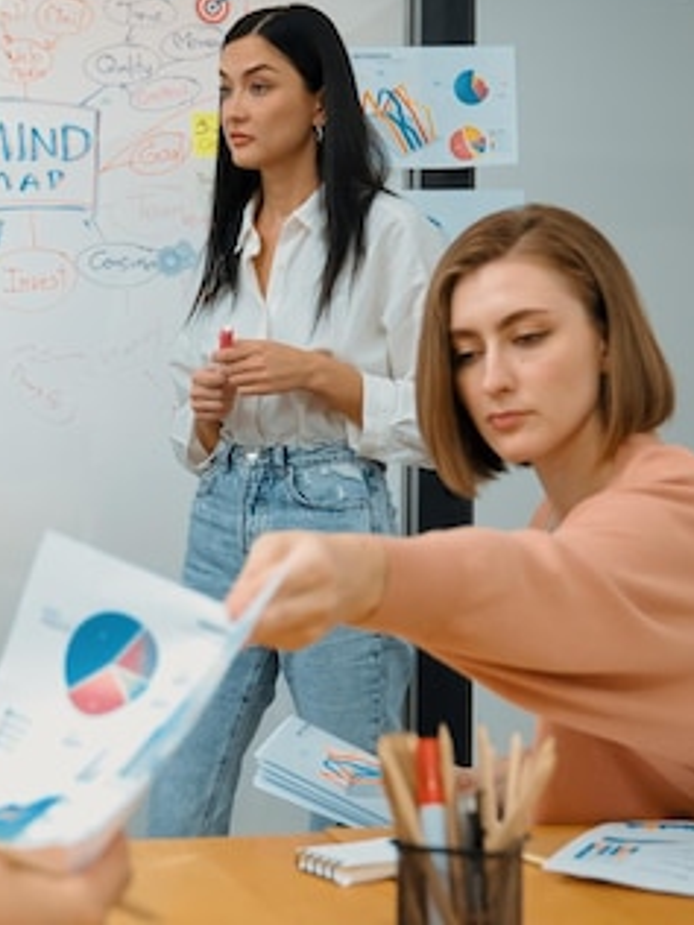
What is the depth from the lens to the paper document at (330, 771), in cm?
158.7
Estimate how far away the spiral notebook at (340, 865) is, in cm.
123.6
